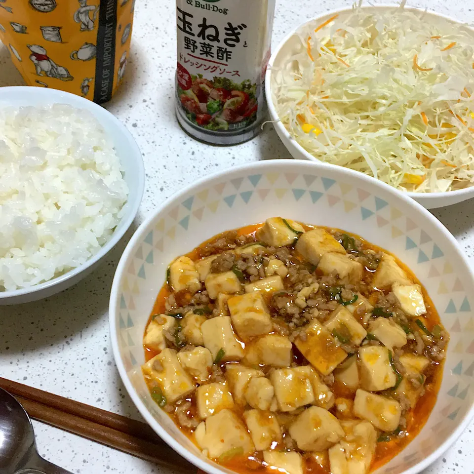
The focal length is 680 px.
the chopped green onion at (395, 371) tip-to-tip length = 2.1 centimetres.
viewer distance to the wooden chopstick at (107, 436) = 37.4 centimetres.
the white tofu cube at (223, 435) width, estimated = 2.6 centimetres.
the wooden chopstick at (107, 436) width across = 0.9 centimetres.
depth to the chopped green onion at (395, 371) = 36.7 centimetres.
